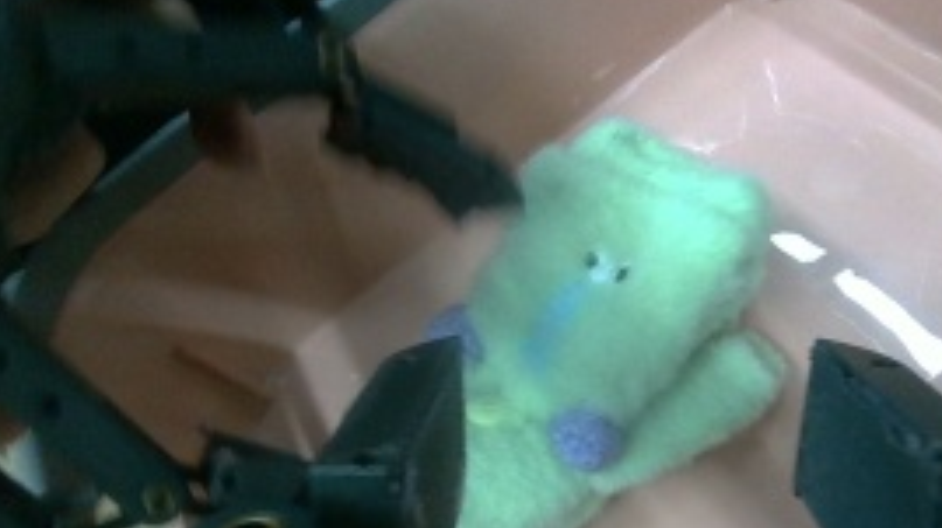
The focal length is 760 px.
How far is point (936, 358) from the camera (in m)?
0.20
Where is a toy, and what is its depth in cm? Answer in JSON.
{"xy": [607, 323], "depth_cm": 17.7}
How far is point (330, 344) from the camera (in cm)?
26.7
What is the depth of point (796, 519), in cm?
19.0
